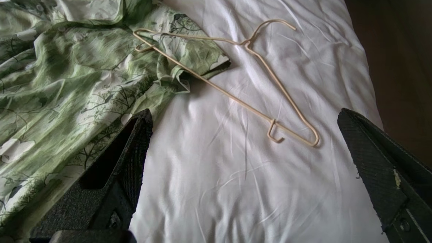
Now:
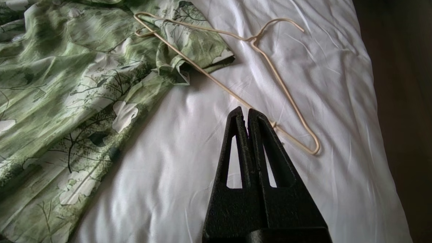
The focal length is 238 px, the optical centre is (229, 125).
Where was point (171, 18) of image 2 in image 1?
[167, 31]
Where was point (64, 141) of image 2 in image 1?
[80, 156]
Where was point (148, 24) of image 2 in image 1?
[146, 39]
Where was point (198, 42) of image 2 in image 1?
[195, 51]
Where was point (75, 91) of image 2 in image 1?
[85, 108]
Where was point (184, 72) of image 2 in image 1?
[184, 81]
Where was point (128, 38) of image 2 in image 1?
[129, 54]
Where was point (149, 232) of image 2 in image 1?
[164, 232]
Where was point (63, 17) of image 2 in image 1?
[68, 41]
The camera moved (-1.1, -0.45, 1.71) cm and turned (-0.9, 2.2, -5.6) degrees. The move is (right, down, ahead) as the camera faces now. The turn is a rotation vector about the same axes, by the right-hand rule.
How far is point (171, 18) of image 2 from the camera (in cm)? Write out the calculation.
Match in image 1: (167, 31)
Lens distortion: small
Corrected for the turn = (167, 31) rotated by (0.9, -2.2, 5.6) degrees = (167, 20)
Shift in x = 167 - 171 = -4 px, too small to triangulate
Depth: about 44.2 cm
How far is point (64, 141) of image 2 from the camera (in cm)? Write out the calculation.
Match in image 1: (80, 156)
Lens distortion: small
Corrected for the turn = (80, 156) rotated by (0.9, -2.2, 5.6) degrees = (65, 137)
Shift in y = 137 - 141 = -4 px, too small to triangulate
Depth: about 29.6 cm
